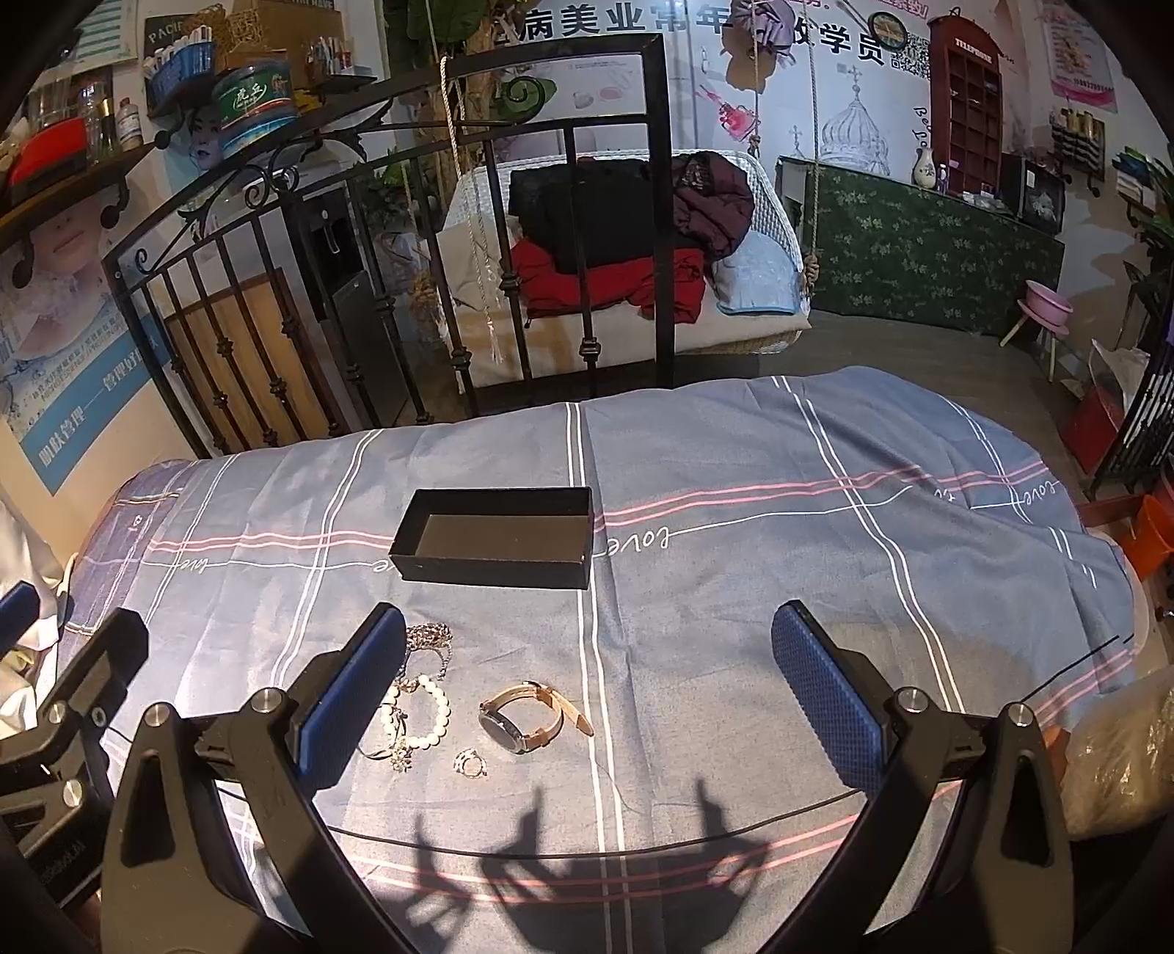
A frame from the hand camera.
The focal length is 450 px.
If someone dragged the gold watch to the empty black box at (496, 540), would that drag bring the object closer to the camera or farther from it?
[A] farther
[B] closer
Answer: A
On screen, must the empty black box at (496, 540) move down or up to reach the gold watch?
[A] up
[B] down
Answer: B
